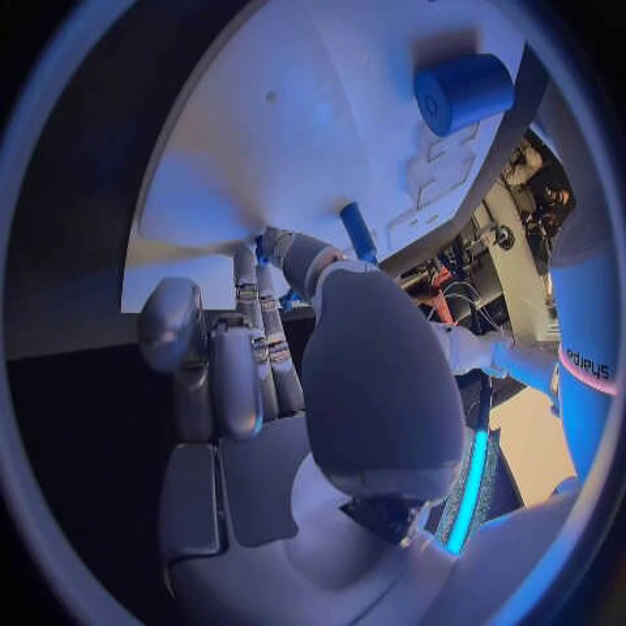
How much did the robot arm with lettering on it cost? The photo can't tell us that.
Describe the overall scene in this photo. A grey robotic hand with jointed fingers reaches toward a pale, smooth work surface that has blue cylindrical objects on it. Another robot arm and a glowing cyan light strip are visible on the right, with a cluttered background beyond. The view is round and distorted, as if through a fisheye lens.
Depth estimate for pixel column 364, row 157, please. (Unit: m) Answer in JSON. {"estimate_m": 0.100}
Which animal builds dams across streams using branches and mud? Beavers build dams across streams with branches and mud.
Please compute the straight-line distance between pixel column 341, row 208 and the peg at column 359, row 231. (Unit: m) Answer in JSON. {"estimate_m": 0.030}
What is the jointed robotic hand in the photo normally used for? Grasping and handling objects
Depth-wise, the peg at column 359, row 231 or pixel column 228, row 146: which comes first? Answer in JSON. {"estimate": "pixel column 228, row 146"}
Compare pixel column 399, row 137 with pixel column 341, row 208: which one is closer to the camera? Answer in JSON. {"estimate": "pixel column 399, row 137"}
